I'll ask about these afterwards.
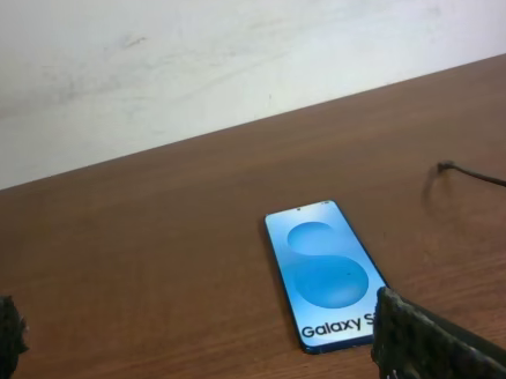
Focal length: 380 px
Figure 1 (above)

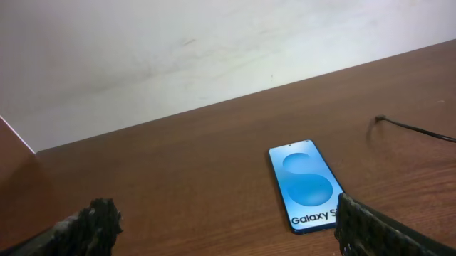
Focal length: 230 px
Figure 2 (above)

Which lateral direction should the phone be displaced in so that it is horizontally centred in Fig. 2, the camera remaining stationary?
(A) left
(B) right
A
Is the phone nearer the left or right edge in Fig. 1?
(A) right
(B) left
A
